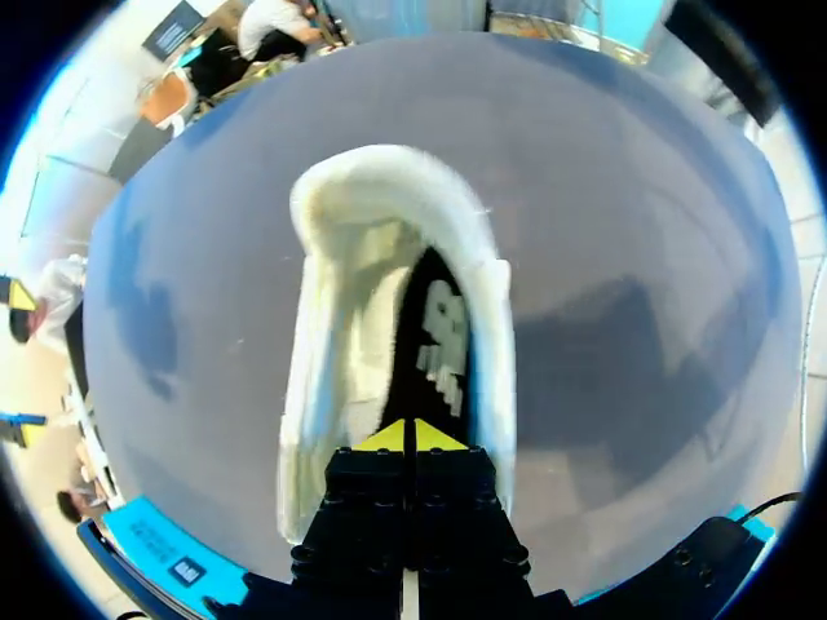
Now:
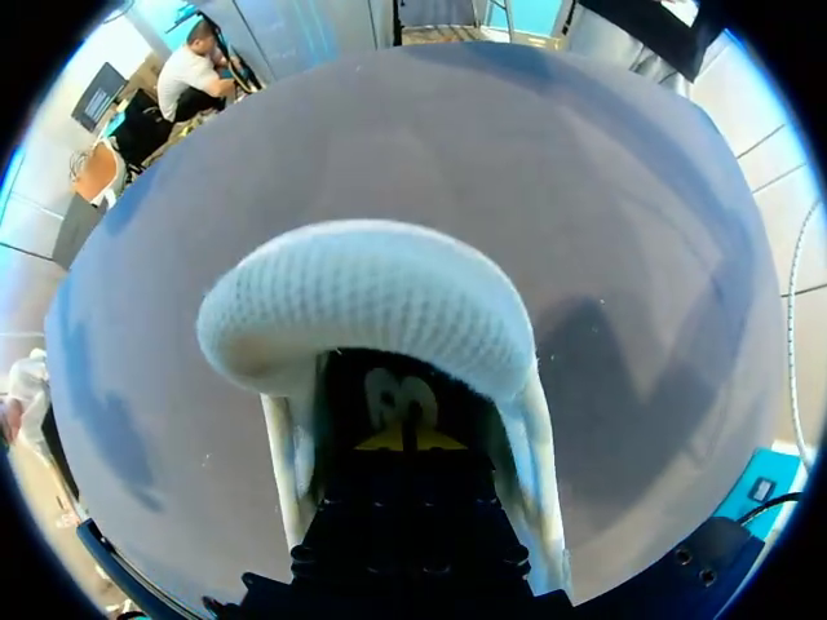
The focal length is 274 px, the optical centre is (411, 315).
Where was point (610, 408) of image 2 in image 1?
[618, 389]
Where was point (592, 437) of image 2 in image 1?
[596, 411]
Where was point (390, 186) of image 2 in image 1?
[456, 145]
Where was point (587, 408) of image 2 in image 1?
[596, 380]
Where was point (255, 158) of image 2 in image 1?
[336, 103]
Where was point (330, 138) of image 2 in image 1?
[407, 98]
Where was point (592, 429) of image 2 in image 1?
[597, 403]
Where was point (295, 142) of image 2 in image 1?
[375, 96]
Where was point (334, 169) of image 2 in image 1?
[408, 123]
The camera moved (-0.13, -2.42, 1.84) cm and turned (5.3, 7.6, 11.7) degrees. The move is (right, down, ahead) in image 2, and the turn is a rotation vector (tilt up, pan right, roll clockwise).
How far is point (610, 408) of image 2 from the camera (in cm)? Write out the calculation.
Same point in image 1: (618, 389)
Lens distortion: too large to triangulate
Depth by eye ≈ 13.2 cm
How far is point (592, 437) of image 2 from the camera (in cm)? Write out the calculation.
Same point in image 1: (596, 411)
Lens distortion: too large to triangulate
Depth by eye ≈ 13.1 cm
